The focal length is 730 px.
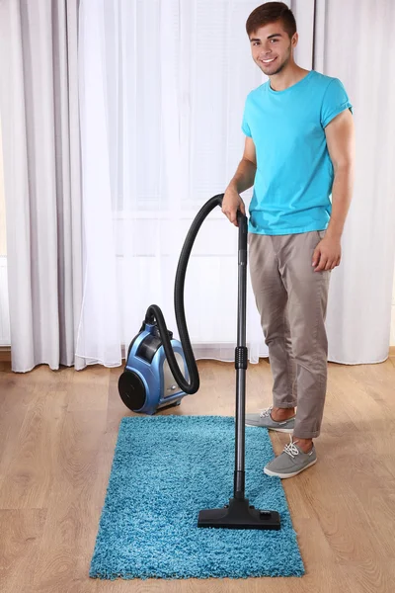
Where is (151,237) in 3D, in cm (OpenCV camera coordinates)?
(-23, -30, 371)

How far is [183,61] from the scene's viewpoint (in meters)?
3.55

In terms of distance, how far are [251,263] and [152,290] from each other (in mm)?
1188

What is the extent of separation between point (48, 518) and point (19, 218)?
1744 mm

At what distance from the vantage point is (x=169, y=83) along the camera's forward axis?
3.54 m

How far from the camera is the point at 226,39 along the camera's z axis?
3.55 metres

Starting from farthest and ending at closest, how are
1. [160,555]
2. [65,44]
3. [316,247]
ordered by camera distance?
[65,44] → [316,247] → [160,555]

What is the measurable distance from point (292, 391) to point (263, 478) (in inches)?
19.1

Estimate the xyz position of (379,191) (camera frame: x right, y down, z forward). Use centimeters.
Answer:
(93, -54, 372)

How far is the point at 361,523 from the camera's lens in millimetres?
2223

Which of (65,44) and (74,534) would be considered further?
(65,44)

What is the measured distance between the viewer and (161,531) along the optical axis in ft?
7.03

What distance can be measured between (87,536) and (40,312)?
1.75 meters

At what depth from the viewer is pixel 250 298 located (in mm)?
3768

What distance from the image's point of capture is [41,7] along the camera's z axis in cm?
339

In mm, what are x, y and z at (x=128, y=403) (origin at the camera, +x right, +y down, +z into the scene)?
(-292, 456, 3100)

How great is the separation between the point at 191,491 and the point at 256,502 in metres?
0.22

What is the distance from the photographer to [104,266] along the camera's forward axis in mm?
3650

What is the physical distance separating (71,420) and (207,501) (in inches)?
36.2

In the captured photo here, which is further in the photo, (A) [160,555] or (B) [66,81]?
(B) [66,81]

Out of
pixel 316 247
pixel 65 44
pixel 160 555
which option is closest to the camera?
pixel 160 555

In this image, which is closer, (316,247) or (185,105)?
(316,247)

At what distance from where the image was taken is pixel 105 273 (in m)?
3.66
